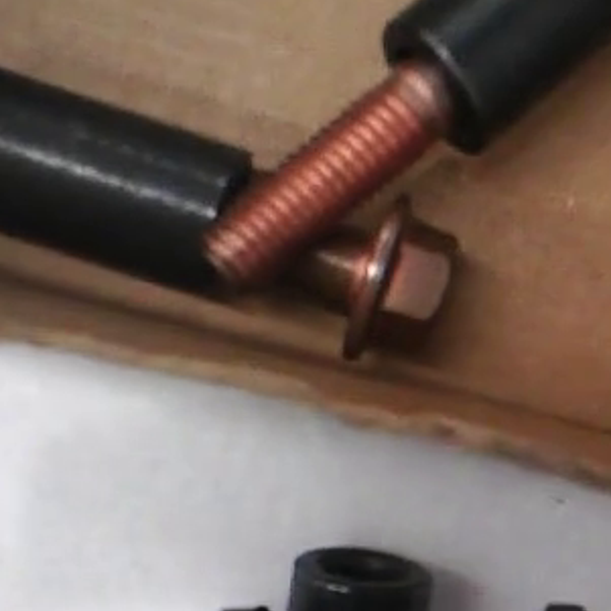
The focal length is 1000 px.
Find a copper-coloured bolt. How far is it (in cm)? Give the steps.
Position in the image: (386, 130)
Opposite edges: (220, 269), (444, 82)
Size in pixels = √((444 - 220)² + (269 - 82)²) = 292 px
Physical size ≈ 3.4 cm
Distance = focal length · physical size / size in pixels = 1000 · 3.4 / 292 = 11.6 cm
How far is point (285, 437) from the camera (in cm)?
14.1
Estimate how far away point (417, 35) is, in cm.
11.6
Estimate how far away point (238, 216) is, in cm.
11.5
